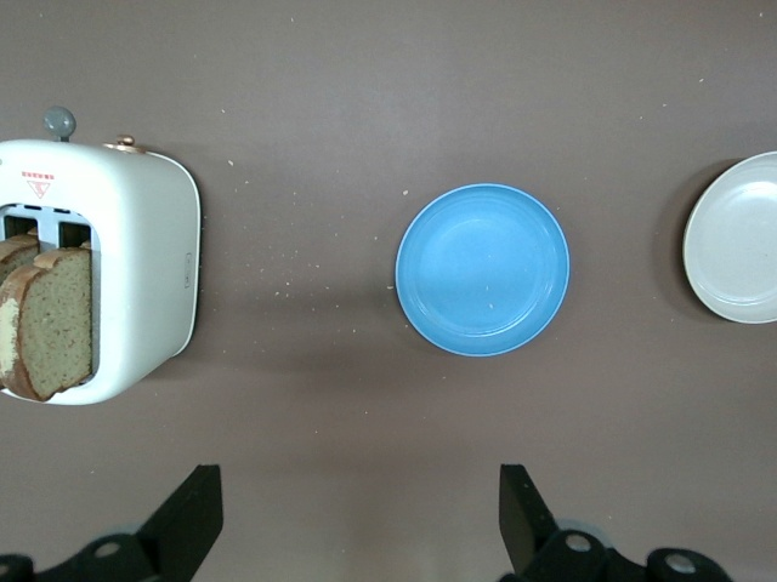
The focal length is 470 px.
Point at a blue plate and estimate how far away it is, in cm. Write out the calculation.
Location: (483, 254)
Edges: (396, 270), (568, 270)
Size in pixels = 568 - 396 = 172 px
Actual size ≈ 20.0 cm
Distance = focal length * actual size / size in pixels = 470 * 20.0 / 172 = 54.7 cm
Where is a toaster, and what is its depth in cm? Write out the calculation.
Location: (123, 199)
Edges: (100, 146), (100, 400)
Size in pixels = 400 - 146 = 254 px
Actual size ≈ 21.8 cm
Distance = focal length * actual size / size in pixels = 470 * 21.8 / 254 = 40.3 cm
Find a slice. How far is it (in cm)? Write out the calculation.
Location: (46, 294)
Edges: (46, 252), (46, 399)
Size in pixels = 399 - 252 = 147 px
Actual size ≈ 10.9 cm
Distance = focal length * actual size / size in pixels = 470 * 10.9 / 147 = 34.9 cm
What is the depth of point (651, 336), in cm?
58.5
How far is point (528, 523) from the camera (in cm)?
11.6
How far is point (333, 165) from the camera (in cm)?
52.7
